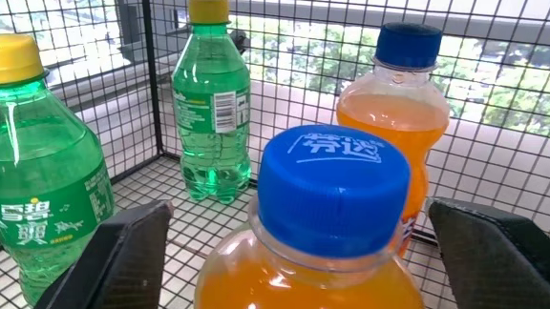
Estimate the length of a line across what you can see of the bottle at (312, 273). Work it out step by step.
Actual size ≈ 5.2 cm
Edge pixels: (200, 273), (407, 273)
Apparent size = 407 − 200 = 207 px
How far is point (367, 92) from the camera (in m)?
0.190
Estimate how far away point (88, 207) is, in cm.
19.3
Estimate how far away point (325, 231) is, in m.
0.071
